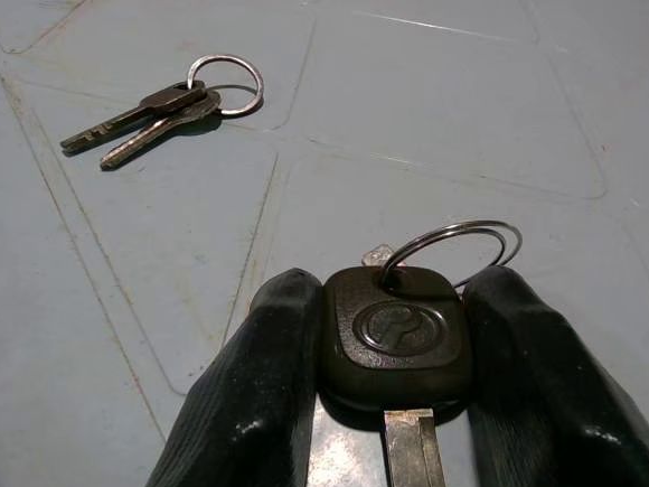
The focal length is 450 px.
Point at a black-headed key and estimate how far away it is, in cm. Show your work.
Location: (395, 357)
Edges: (336, 401), (458, 401)
Span in pixels = 458 - 336 = 122 px
Physical span ≈ 2.5 cm
Depth = focal length × physical span / span in pixels = 450 × 2.5 / 122 = 9.2 cm
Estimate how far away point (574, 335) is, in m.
0.075
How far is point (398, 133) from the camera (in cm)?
15.9
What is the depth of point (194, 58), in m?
0.177
